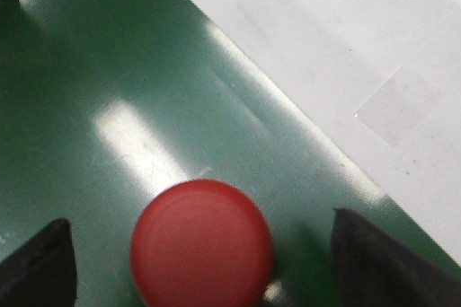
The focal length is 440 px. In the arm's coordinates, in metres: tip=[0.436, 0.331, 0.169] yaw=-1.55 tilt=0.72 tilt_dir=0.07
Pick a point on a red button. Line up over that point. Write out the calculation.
Red button: at (202, 248)
Where the gripper would land: (210, 252)
Offset right in the image ~ -0.003 m
Offset up in the image ~ 0.001 m
Image right, in the arm's axes = (cos(yaw), sin(yaw)) = (cos(-1.55), sin(-1.55)) = (0.021, -1.000)
Image up, in the arm's axes = (-sin(yaw), cos(yaw)) = (1.000, 0.021)
Move = offset right * image right + offset up * image up = -0.003 * (0.021, -1.000) + 0.001 * (1.000, 0.021) = (0.001, 0.003) m
New position = tip + move = (0.436, 0.331) + (0.001, 0.003) = (0.437, 0.334) m
Length of the move = sqrt(0.001**2 + 0.003**2) = 0.003 m
Already lined up (within 0.02 m)? 0.003 < 0.02, so yes
